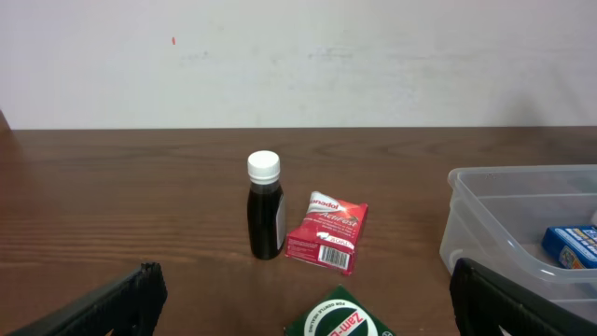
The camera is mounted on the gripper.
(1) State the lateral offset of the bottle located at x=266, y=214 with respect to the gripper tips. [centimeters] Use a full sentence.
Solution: The lateral move that lines the hand up with the bottle located at x=266, y=214 is 3.2 cm to the left.
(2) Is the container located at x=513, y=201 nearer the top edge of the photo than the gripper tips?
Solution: Yes.
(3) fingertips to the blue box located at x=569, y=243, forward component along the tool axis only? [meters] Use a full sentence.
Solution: In the gripper's forward direction, the gap from the tips to the blue box located at x=569, y=243 measures 0.170 m.
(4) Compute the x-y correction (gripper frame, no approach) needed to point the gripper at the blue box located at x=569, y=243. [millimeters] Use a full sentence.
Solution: The in-plane displacement from the gripper axis to the blue box located at x=569, y=243 amounts to 273 mm to the right and 129 mm down.
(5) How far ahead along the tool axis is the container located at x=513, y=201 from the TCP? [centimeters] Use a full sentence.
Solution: The approach depth from the fingertips to the container located at x=513, y=201 is about 20.0 cm.
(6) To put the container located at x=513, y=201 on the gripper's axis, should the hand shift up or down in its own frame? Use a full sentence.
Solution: In the gripper's own frame, the vertical direction toward the container located at x=513, y=201 is down.
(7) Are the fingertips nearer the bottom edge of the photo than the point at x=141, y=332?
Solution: No.
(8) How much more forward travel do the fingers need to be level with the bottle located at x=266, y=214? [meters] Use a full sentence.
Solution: Projected onto the approach axis, the distance from the fingertips to the bottle located at x=266, y=214 comes to 0.171 m.
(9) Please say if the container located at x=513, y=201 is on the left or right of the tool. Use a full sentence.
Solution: The container located at x=513, y=201 lies to the gripper's right.
